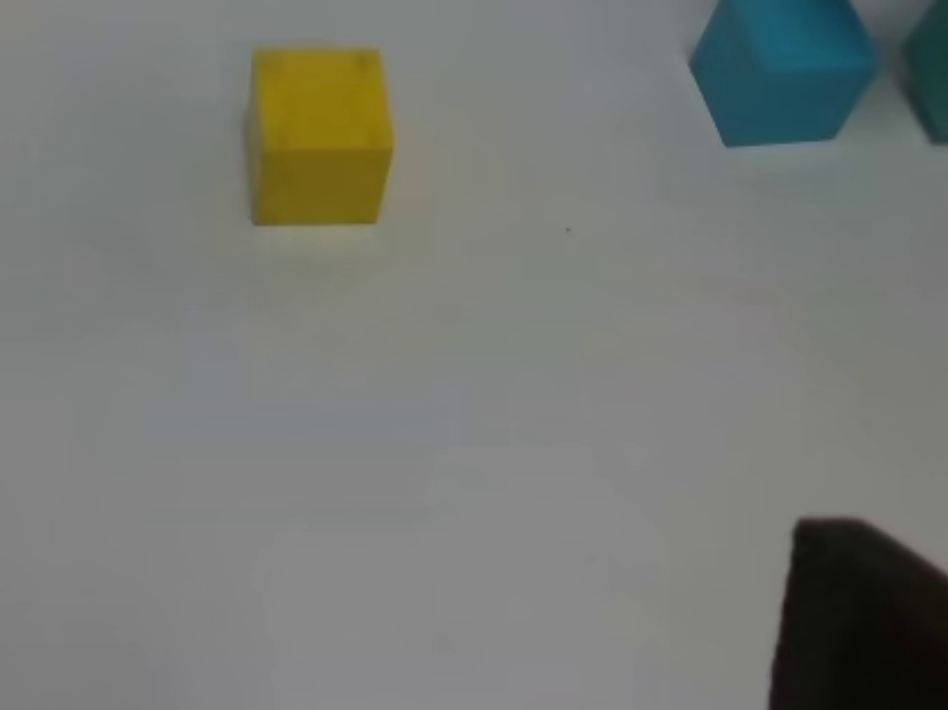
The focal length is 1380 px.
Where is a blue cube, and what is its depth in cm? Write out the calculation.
Pixel: (782, 65)
Edges: (691, 70), (873, 54)
Size in the image = sqrt((873 - 691)**2 + (70 - 54)**2) = 183 px
Real size ~ 6.0 cm
Depth = focal length * real size / size in the image = 1380 * 6.0 / 183 = 45.2 cm
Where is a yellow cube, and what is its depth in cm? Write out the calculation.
Pixel: (320, 133)
Edges: (320, 49), (320, 222)
Size in the image = 222 - 49 = 173 px
Real size ~ 5.4 cm
Depth = focal length * real size / size in the image = 1380 * 5.4 / 173 = 43.1 cm
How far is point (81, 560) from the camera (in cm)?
37.0
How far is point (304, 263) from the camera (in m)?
0.434
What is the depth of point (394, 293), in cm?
43.0
